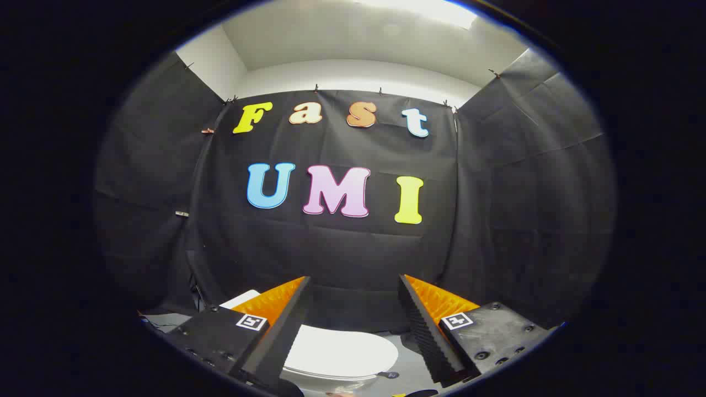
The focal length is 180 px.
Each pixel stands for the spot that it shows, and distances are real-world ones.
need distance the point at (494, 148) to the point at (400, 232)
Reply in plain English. 769 millimetres
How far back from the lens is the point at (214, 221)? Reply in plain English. Estimated at 931 millimetres.
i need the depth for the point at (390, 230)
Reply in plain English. Roughly 947 millimetres from the viewpoint.
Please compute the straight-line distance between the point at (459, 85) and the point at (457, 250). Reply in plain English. About 1691 millimetres apart.
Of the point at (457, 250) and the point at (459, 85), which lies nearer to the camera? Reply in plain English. It looks like the point at (457, 250) is nearer.
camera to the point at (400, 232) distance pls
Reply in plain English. About 947 millimetres from the camera.
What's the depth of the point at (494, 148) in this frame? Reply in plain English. About 742 millimetres from the camera.
